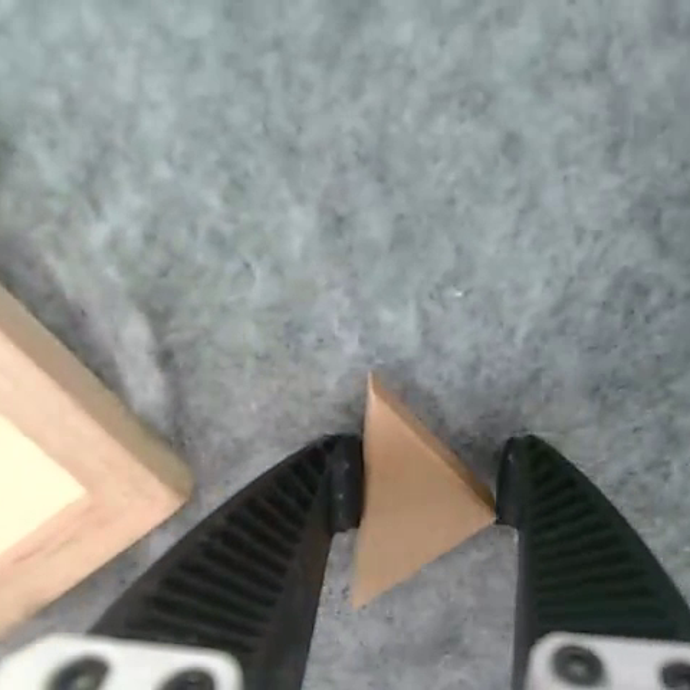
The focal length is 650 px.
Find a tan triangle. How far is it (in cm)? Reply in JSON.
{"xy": [408, 502], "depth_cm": 11.3}
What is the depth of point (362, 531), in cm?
11.7
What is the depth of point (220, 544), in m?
0.093
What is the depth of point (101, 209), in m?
0.097
